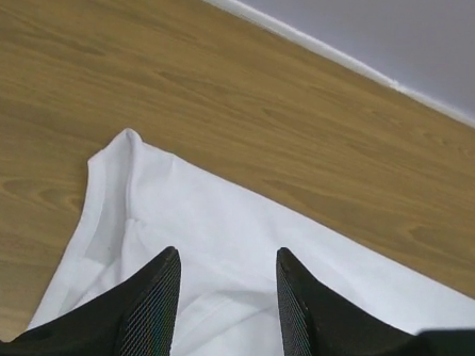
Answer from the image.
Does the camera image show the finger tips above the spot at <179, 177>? No.
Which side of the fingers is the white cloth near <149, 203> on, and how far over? Around 7.1 centimetres left.
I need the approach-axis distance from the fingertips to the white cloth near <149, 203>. Something like 14.2 centimetres.
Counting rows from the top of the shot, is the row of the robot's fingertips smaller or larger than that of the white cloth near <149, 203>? The row number is larger for the robot's fingertips.
